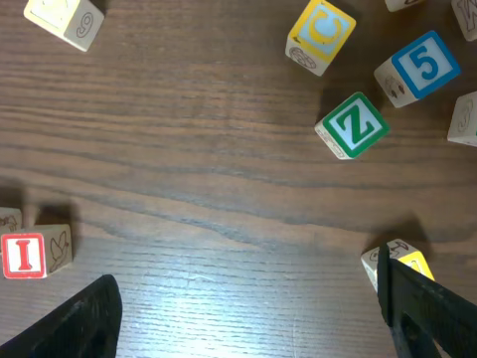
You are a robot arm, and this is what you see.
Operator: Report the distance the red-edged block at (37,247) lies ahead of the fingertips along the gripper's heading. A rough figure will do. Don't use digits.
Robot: Four inches
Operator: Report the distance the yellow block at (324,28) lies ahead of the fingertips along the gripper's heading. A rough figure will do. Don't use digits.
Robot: Five inches
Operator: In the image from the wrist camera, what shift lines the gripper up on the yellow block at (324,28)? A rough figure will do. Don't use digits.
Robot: Two inches to the right, three inches up
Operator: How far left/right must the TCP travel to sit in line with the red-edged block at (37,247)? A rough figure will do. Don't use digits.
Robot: Five inches to the left
